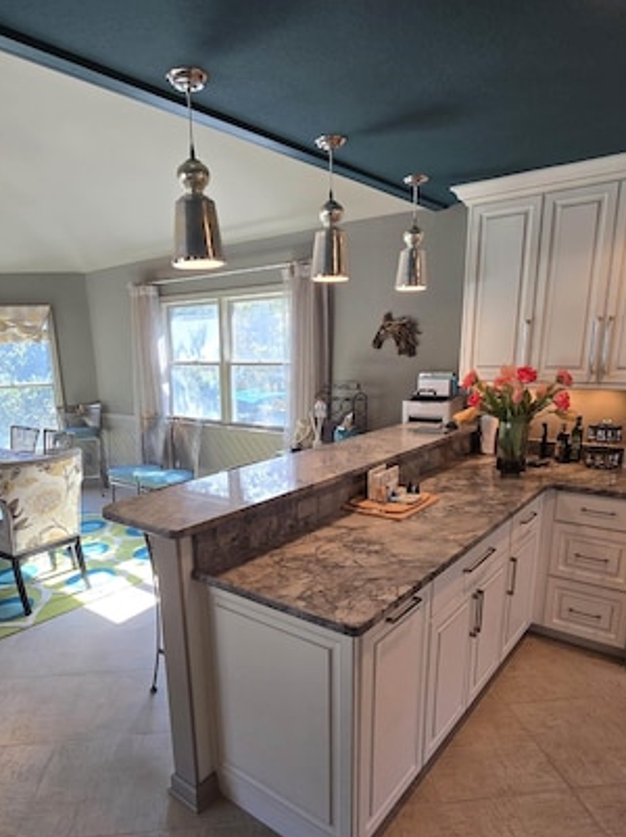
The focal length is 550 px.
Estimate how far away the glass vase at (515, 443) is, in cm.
281.6
